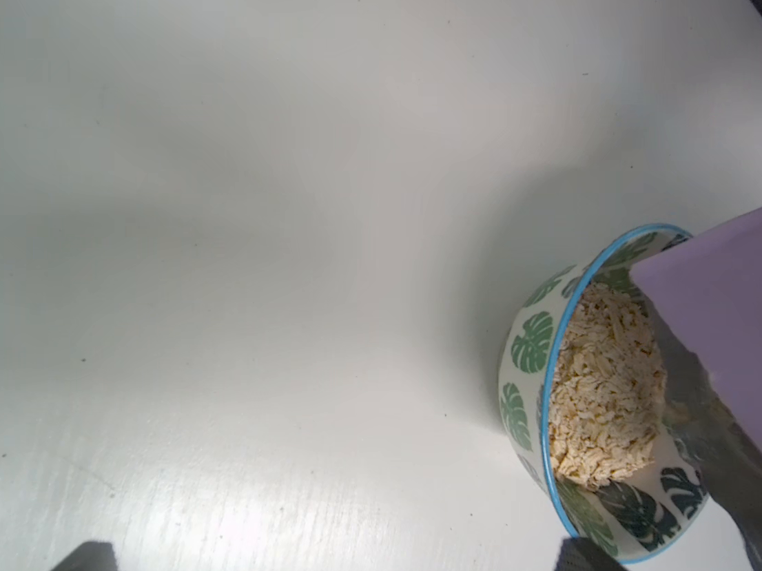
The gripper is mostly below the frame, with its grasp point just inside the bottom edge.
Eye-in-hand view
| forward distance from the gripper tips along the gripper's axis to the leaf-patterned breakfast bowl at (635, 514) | 7.3 centimeters |
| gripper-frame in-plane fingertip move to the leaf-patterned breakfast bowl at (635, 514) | 12.8 centimeters right, then 7.8 centimeters down |
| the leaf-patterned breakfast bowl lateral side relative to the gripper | Right |
